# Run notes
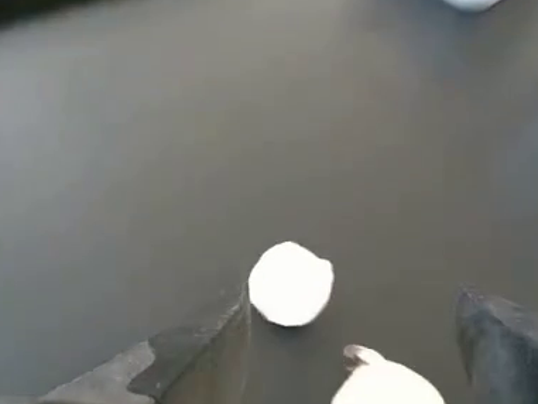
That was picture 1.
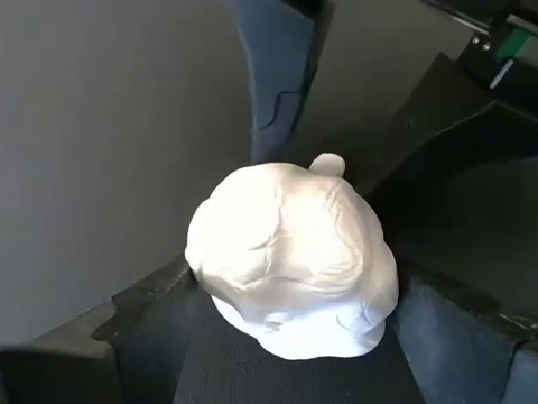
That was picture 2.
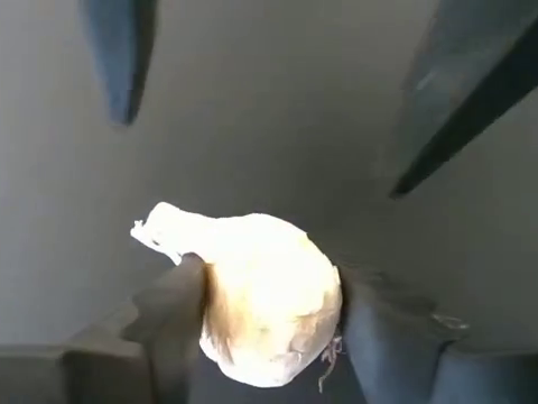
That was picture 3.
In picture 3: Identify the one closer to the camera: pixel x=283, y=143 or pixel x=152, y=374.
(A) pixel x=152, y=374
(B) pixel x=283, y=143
A
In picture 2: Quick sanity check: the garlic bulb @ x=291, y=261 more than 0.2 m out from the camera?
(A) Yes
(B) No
B
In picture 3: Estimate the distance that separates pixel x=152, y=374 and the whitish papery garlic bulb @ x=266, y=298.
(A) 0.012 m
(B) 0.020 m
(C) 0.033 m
C
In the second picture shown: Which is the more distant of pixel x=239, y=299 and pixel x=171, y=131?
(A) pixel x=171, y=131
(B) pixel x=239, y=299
A
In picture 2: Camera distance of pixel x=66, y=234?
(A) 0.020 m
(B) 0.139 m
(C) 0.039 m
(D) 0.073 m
B
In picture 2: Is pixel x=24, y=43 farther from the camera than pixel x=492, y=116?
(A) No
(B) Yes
B
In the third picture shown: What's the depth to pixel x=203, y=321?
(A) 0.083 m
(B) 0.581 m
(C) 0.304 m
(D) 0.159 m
A
